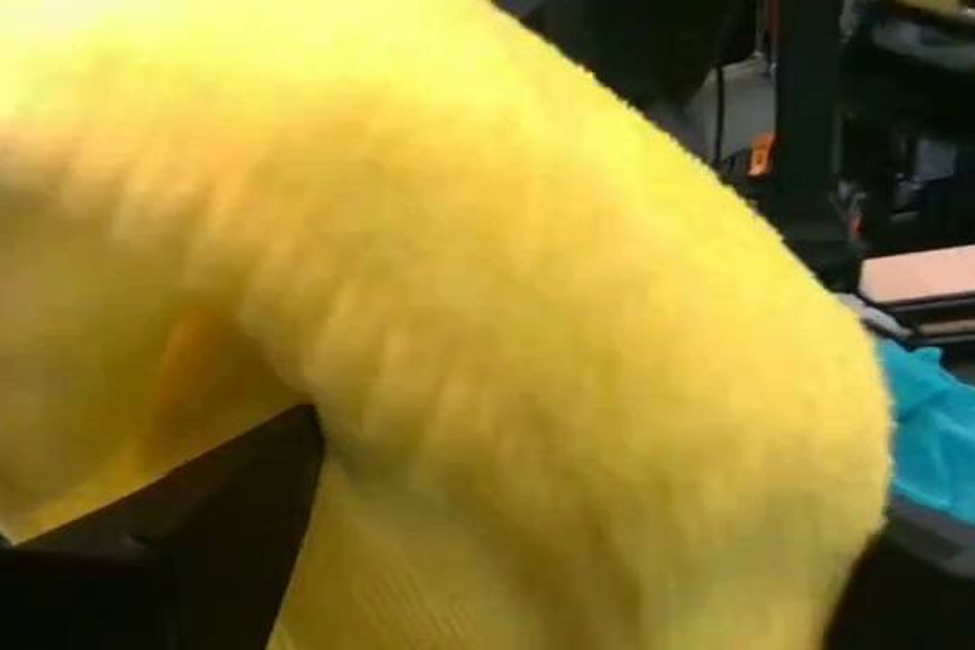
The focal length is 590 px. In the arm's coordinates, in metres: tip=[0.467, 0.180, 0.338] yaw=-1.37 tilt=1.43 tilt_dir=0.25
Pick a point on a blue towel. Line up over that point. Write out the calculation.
Blue towel: pixel (959, 445)
Going straight down, the gripper lands: below the picture
Error right in the picture ≈ 0.261 m
Error up in the picture ≈ 0.223 m
Picture right, in the arm's axes = (cos(yaw), sin(yaw)) = (cos(-1.37), sin(-1.37)) = (0.199, -0.980)
Picture up, in the arm's axes = (-sin(yaw), cos(yaw)) = (0.980, 0.199)
Move = error right × picture right + error up × picture up = 0.261 × (0.199, -0.980) + 0.223 × (0.980, 0.199) = (0.270, -0.211) m
New position = tip + move = (0.467, 0.180) + (0.270, -0.211) = (0.737, -0.031) m
Length of the move = √(0.270² + (-0.211)²) = 0.343 m
Already lined up (within 0.02 m)? 0.343 ≥ 0.02, so no
